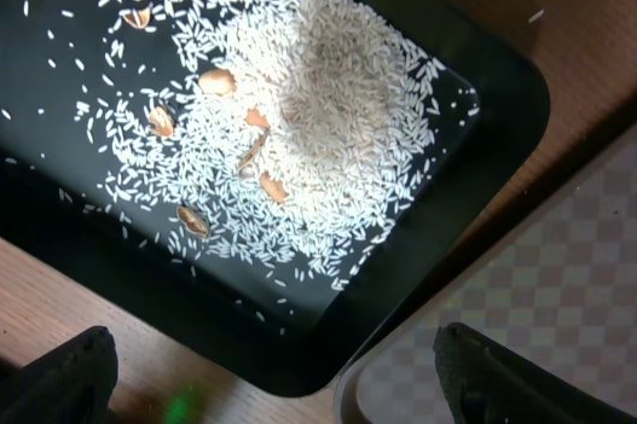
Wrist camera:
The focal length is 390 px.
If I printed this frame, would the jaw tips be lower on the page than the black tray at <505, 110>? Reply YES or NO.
YES.
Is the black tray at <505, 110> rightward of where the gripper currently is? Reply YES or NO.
YES
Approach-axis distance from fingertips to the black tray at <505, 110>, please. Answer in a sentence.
Ignoring sideways offset, the black tray at <505, 110> is ahead of the fingertips along the gripper's axis by 0.103 m.
